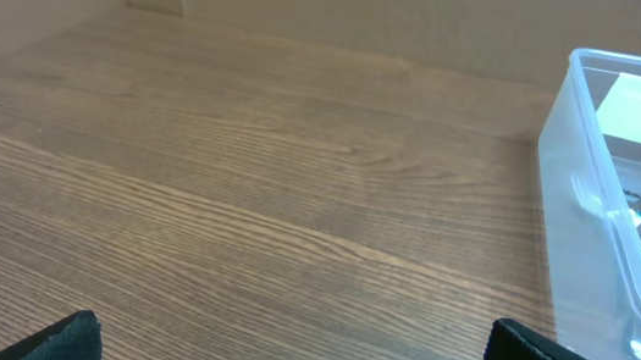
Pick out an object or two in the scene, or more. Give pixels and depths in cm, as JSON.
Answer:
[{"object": "fork container", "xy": [589, 215], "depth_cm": 25.3}]

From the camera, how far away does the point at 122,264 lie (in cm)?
27.2

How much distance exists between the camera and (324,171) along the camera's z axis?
374 mm

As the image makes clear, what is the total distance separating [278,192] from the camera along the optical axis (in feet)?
1.133

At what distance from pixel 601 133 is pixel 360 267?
0.605 feet

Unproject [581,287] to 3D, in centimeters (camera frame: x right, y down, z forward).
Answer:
(16.2, 6.7, 25.3)

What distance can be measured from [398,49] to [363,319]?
44.0 cm

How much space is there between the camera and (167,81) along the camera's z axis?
1.585ft

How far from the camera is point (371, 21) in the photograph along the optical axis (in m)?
0.573

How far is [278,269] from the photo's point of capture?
283 millimetres

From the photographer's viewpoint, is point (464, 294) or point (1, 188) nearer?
point (464, 294)

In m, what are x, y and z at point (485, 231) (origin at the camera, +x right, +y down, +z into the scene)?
(0.135, 0.043, 0.334)

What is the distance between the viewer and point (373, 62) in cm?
57.4

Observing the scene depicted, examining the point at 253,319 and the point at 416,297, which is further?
the point at 416,297

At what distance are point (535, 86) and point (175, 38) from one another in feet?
1.695

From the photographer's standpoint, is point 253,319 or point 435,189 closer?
point 253,319

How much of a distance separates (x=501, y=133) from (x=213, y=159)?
316 millimetres

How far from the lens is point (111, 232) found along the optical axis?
0.293m
